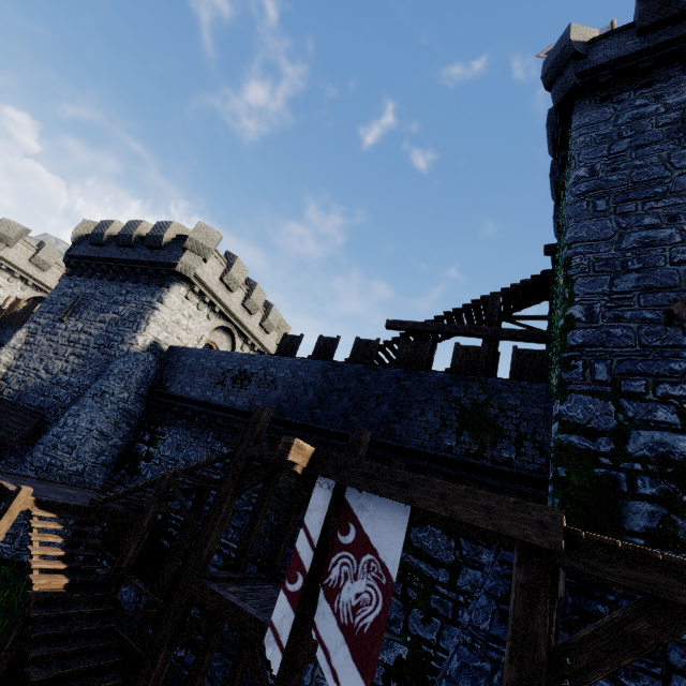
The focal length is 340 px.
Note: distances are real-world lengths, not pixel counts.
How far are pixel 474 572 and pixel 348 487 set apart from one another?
5322 millimetres

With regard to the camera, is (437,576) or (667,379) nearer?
(667,379)

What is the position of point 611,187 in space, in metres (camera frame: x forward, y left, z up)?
(9.27, -7.25, 4.21)

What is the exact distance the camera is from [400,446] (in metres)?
10.3

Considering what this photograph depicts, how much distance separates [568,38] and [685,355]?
1230 centimetres

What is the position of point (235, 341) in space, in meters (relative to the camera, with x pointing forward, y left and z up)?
(23.28, 7.31, 0.11)

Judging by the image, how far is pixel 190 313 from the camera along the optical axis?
19469 millimetres

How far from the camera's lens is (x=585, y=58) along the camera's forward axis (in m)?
11.8

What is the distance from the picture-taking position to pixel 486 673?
4961 mm

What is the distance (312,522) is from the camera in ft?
17.9

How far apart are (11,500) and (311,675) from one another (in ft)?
29.3

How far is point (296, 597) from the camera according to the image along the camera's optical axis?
5.05 m

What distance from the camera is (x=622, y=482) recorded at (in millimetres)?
6062

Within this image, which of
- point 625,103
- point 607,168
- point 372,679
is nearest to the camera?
point 372,679

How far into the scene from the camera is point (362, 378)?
39.9ft

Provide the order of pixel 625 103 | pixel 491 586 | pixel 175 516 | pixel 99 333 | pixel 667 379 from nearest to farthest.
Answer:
pixel 491 586 < pixel 667 379 < pixel 625 103 < pixel 175 516 < pixel 99 333

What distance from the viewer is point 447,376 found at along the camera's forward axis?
10.8 m

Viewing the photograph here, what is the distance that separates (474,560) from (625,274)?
25.4 ft

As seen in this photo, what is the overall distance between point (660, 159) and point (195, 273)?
62.7 feet

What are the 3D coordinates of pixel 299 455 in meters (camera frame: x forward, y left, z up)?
(5.64, 0.71, -1.84)

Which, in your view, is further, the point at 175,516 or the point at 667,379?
the point at 175,516

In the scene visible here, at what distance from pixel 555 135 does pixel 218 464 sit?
1853cm

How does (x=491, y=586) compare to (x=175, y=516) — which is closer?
(x=491, y=586)
